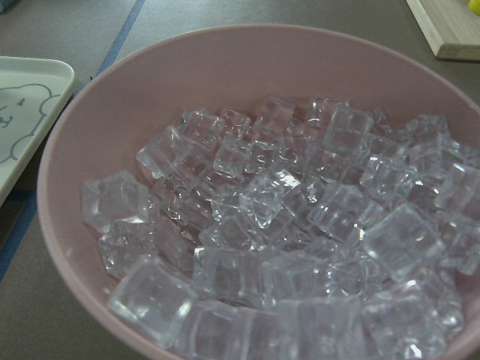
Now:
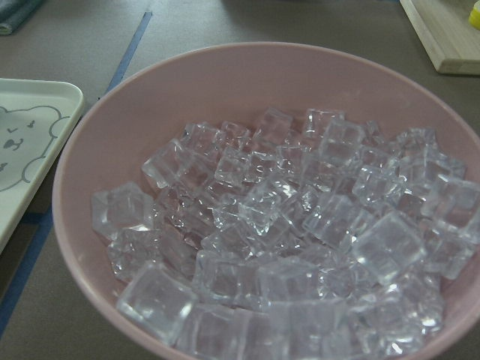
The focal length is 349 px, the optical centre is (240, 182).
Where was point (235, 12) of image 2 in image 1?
out of view
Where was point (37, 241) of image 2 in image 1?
[25, 217]
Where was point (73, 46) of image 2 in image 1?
[65, 25]
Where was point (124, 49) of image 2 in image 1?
[118, 29]
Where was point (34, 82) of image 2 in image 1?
[24, 60]
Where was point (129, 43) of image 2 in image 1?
[123, 23]
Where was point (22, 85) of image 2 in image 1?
[12, 63]
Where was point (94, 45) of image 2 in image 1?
[87, 25]
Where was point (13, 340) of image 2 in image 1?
out of view
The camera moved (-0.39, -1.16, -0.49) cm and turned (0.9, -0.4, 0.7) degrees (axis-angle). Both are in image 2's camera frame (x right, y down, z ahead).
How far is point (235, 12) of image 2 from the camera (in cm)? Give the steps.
Same point in image 1: out of view, so can't triangulate
Depth by eye ≈ 46.6 cm
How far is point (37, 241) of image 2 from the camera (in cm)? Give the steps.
Same point in image 1: (25, 217)
Lens distortion: small
With the camera's turn undone = (25, 217) rotated by (-0.9, 0.4, -0.7) degrees = (28, 225)
Shift in y = 225 − 241 = -16 px
Pixels from centre = 225 − 182 = 43 px
Depth = (focal length × move down − pixels from centre × move ahead) ÷ shift = (349 × (-1.16) − 43 × (-0.49)) ÷ (-16) = (-404.84 − (-21.07)) ÷ (-16) = -383.77 ÷ (-16) = 24.0 cm
